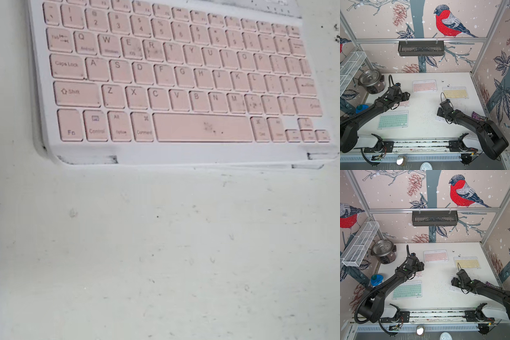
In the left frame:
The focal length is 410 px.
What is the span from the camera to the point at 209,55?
0.32 metres

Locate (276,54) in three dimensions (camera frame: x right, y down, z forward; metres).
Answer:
(0.080, -0.086, 0.362)

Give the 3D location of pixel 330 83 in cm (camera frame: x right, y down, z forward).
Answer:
(13.9, -7.2, 41.4)

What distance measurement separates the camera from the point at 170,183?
0.910 feet

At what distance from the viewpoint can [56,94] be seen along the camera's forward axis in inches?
9.23

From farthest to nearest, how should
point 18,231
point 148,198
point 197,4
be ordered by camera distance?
point 197,4, point 148,198, point 18,231

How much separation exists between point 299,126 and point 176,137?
119mm

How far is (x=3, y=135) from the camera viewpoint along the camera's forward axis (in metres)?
0.22

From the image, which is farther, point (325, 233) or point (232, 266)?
point (325, 233)

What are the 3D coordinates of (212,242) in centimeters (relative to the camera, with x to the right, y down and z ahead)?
(2.5, 4.5, 28.1)

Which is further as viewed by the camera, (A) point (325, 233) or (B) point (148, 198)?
(A) point (325, 233)

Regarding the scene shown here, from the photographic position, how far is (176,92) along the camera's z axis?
0.29 m

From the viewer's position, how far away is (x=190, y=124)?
0.28 metres

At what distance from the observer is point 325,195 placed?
1.179 feet

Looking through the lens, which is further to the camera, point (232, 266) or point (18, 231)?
point (232, 266)

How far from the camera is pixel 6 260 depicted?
0.665ft

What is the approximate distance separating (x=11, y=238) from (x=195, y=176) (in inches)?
5.28

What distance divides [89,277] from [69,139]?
0.07 metres

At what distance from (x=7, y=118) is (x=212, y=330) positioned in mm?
172

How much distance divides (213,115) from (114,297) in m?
0.14

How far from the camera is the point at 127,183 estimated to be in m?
0.26

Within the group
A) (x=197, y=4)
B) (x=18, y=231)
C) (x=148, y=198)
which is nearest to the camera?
(x=18, y=231)

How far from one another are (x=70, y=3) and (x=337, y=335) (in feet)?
0.92
